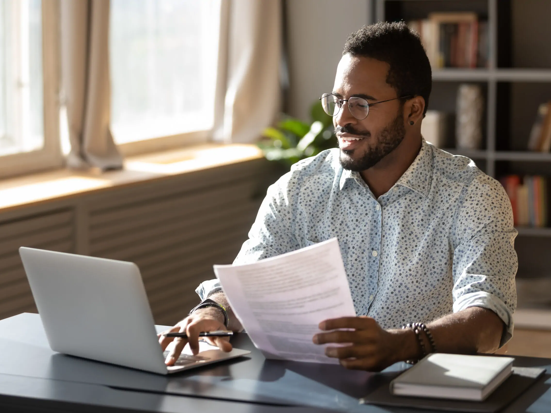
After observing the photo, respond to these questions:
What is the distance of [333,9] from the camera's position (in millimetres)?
4581

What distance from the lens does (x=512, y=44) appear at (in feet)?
13.9

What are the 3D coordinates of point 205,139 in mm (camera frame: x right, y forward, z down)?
(-378, 4603, -361)

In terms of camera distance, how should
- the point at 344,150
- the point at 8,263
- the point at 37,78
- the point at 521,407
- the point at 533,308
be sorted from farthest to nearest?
the point at 533,308
the point at 37,78
the point at 8,263
the point at 344,150
the point at 521,407

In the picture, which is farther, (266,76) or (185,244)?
(266,76)

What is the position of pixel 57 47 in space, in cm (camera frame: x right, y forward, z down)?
(-88, 345, -64)

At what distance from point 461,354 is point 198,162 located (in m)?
2.55

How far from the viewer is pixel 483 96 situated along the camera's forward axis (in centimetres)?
416

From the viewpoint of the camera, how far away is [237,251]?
419 centimetres

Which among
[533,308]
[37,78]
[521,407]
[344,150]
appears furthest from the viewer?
[533,308]

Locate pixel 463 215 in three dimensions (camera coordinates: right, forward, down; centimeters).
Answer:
(41, 186, 2)

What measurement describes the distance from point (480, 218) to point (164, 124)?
275cm

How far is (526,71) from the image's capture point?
3.97m

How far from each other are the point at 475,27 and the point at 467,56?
145mm

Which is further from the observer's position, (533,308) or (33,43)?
(533,308)

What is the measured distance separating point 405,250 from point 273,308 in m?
0.58

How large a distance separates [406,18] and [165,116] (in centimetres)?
133

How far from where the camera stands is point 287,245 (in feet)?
6.66

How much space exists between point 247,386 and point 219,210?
8.54 ft

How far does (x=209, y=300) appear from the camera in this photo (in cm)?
177

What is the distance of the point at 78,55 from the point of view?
339 centimetres

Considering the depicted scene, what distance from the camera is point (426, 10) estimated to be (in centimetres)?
438
